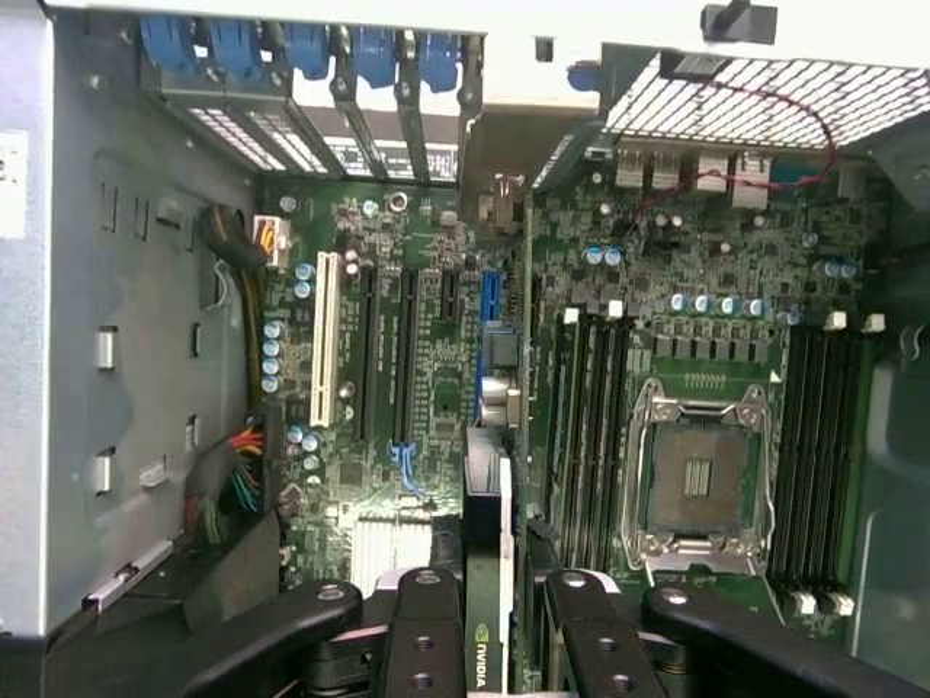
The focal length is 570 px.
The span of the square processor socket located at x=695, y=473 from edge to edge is 7.8 cm.
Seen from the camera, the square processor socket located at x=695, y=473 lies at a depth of 30.2 cm.
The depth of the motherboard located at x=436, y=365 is 29.6 cm.
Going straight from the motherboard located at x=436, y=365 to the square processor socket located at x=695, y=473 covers 14.8 cm.
